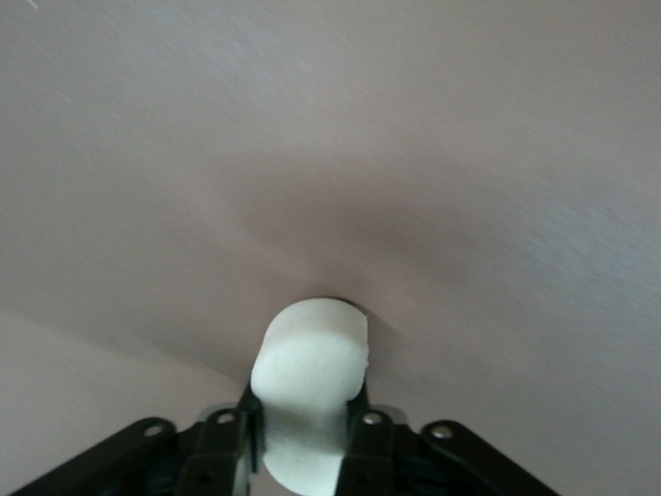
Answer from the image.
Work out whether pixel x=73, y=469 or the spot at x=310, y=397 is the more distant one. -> The spot at x=310, y=397.
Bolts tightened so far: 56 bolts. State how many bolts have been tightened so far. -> So far, 56 bolts have been tightened.
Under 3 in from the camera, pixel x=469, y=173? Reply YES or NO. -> NO.
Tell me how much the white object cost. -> Can't tell from the photo.
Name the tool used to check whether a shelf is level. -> A spirit level.
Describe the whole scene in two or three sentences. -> A black gripper reaches in from the bottom of the view with a rounded white object between its jaws. Behind it is a plain, pale greyish surface with soft shadows near the white object. Little else is visible.
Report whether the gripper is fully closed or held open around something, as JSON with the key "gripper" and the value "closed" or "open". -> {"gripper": "open"}
